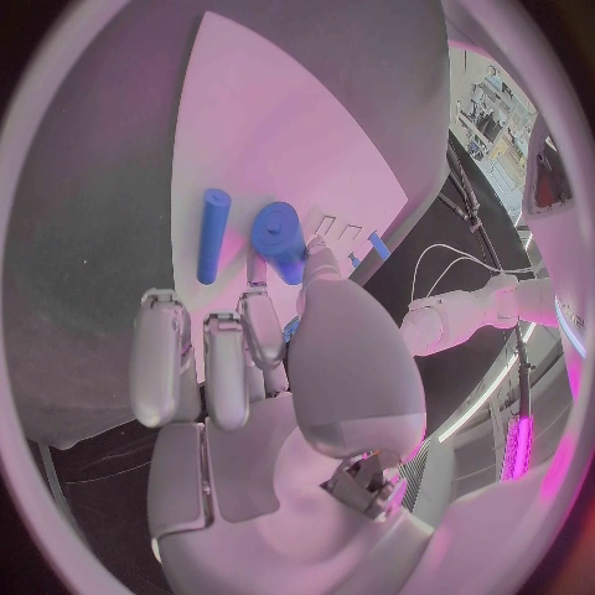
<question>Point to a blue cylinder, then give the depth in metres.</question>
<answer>(212, 234), 0.079 m</answer>
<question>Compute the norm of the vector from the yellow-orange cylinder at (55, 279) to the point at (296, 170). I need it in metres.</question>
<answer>I don't see any yellow-orange cylinder in this image.</answer>
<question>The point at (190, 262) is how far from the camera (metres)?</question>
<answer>0.098 m</answer>
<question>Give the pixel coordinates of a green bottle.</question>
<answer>I'd need a view that shows the green bottle, and this one doesn't.</answer>
